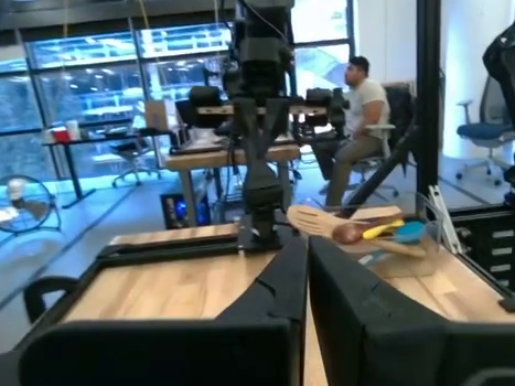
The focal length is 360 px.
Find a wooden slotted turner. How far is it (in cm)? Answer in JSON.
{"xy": [315, 222], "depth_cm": 61.5}
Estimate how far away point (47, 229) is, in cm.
351.6
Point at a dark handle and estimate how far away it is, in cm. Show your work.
Pixel: (49, 285)
Edge pixels: (25, 308), (64, 277)
Size in the image = sqrt((64 - 25)^2 + (308 - 277)^2) = 50 px
True size: about 8.9 cm
Distance = focal length * true size / size in the image = 360 * 8.9 / 50 = 64.1 cm
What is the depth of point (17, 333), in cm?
198.8
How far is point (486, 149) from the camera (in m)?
3.750
